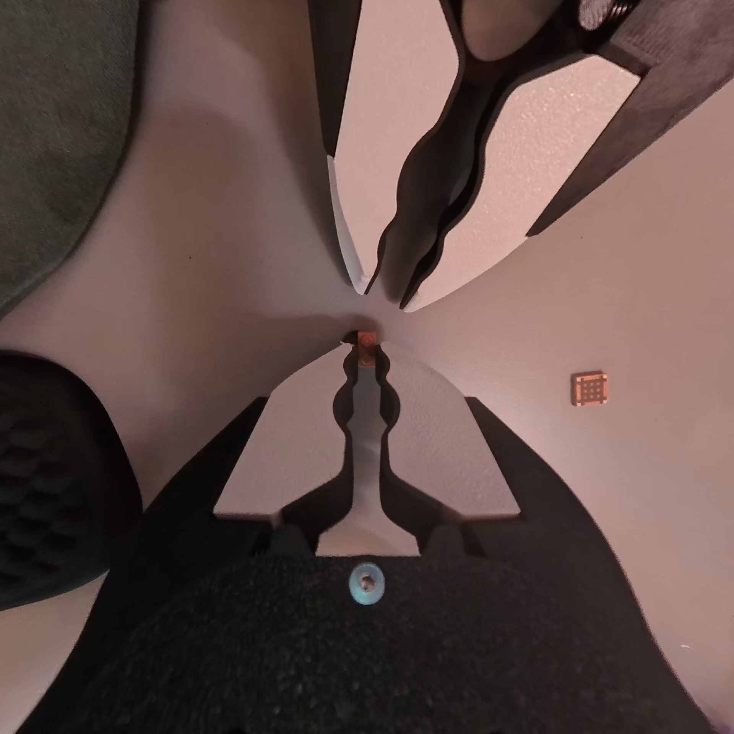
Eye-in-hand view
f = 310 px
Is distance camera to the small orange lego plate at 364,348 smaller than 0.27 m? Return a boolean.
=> True
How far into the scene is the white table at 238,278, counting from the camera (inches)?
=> 5.9 in
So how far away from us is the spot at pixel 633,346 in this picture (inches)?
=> 6.1 in
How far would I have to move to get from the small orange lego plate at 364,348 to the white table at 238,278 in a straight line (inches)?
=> 2.8 in
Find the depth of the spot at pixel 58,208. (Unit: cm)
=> 12.0 cm
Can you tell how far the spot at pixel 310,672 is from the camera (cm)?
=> 4.1 cm
